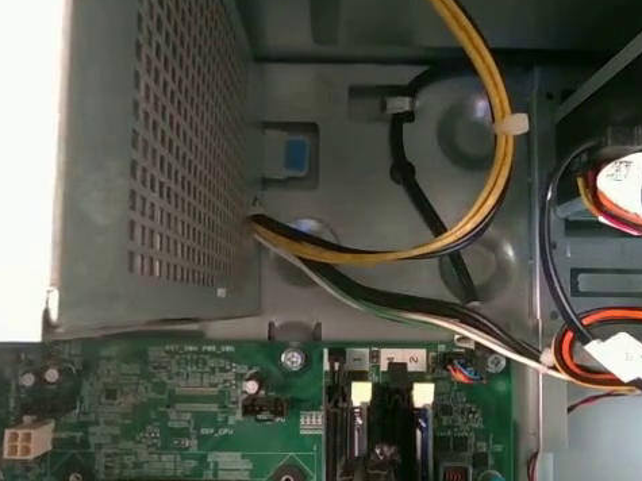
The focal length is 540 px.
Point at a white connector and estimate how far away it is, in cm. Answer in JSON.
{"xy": [27, 441], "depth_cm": 18.1}
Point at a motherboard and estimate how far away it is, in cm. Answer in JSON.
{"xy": [60, 461], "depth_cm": 19.0}
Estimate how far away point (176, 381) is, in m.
0.193
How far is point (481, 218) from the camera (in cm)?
14.6
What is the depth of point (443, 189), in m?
0.209
